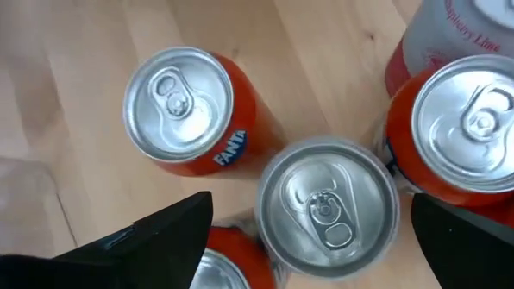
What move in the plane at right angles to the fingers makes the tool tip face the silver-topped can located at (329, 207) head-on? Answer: Right 0.010m / down 0.001m.
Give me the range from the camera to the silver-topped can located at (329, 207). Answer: 0.111m.
